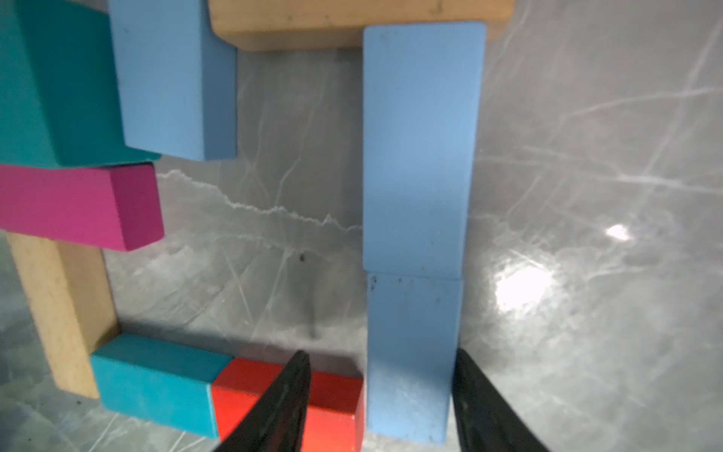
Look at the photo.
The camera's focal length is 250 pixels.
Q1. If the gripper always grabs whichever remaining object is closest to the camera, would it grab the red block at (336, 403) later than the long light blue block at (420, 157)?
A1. yes

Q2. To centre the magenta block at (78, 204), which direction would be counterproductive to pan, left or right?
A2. right

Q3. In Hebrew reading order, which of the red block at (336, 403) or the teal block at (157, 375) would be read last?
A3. the teal block

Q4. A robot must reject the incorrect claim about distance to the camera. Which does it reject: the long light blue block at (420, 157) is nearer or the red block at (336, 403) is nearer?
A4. the red block is nearer

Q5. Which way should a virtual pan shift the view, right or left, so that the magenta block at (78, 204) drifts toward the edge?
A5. right

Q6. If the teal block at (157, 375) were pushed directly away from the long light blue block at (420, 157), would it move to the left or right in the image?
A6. left

